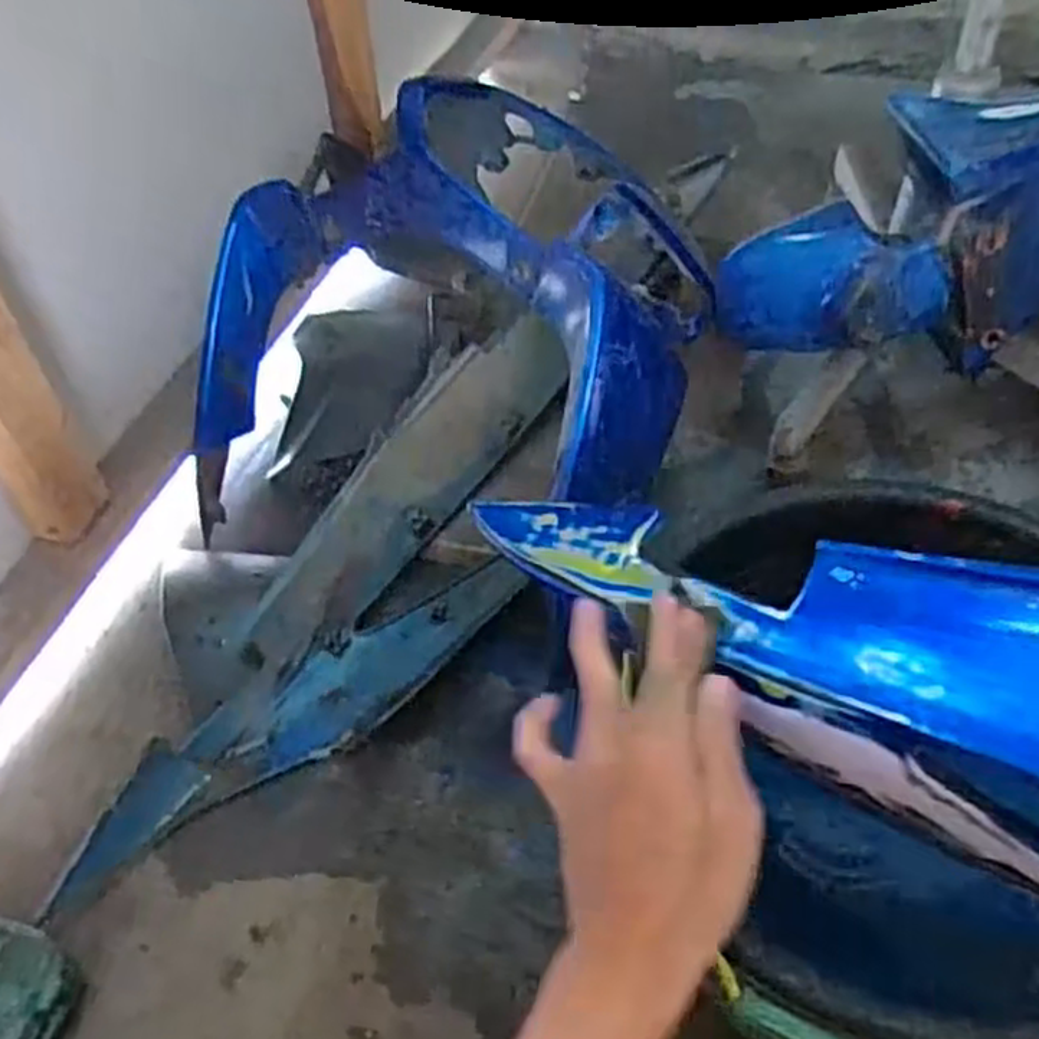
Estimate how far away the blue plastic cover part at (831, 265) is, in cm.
84.9
